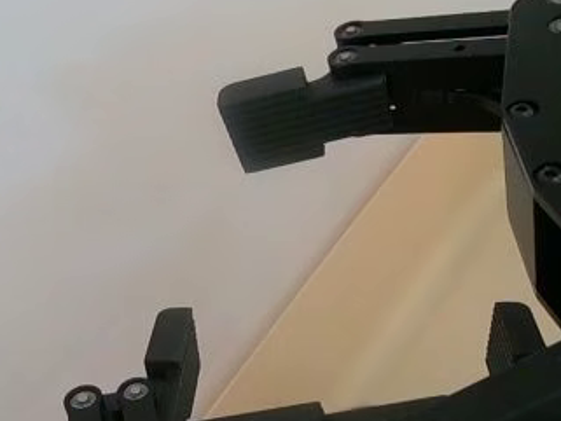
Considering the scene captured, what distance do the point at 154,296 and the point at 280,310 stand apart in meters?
0.100

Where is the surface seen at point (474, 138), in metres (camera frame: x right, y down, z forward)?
(0.138, -0.051, 0.485)

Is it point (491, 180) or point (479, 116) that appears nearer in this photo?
point (479, 116)

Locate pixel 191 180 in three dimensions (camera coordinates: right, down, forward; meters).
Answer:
(-0.047, -0.015, 0.370)

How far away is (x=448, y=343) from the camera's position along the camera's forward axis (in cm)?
43.3

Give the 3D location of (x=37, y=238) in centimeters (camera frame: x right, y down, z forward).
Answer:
(-10.6, 1.3, 30.8)

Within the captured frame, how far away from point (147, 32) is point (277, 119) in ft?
0.687

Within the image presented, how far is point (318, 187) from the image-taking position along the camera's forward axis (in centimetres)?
44.9

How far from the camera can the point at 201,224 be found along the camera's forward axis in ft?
1.240

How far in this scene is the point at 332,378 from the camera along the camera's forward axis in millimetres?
426

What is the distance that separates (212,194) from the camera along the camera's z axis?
382mm

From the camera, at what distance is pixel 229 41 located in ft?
1.226

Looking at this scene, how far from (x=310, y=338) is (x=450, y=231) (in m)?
0.145

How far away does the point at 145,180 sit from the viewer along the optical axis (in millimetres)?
348

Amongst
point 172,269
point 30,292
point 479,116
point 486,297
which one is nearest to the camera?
point 479,116

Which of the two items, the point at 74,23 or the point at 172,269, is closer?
the point at 74,23

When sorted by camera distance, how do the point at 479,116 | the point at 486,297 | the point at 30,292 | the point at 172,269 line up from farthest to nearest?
the point at 486,297 → the point at 172,269 → the point at 30,292 → the point at 479,116

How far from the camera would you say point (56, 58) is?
30.9 cm

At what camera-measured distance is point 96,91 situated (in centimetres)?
32.4

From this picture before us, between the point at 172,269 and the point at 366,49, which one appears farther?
the point at 172,269

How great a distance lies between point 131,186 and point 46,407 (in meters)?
0.112

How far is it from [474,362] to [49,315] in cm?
24.8

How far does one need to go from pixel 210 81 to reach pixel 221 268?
103 mm
